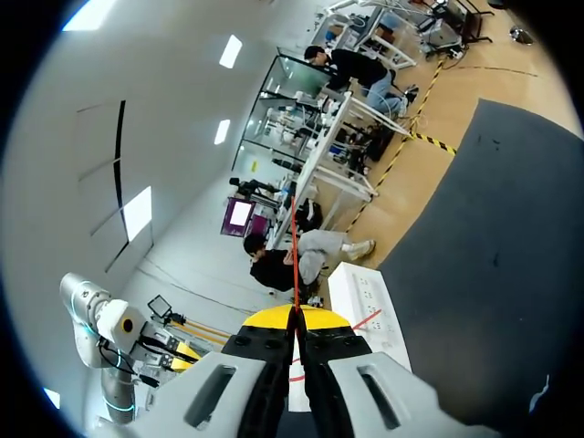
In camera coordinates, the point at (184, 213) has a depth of 3.65 m.
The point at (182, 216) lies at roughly 3.53 m from the camera.
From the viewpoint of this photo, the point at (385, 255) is 1.46 m away.
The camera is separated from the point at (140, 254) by 2.29 m.
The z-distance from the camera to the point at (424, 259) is 0.29 m.
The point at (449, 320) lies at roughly 0.19 m from the camera.
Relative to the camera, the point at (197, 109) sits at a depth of 2.54 m.
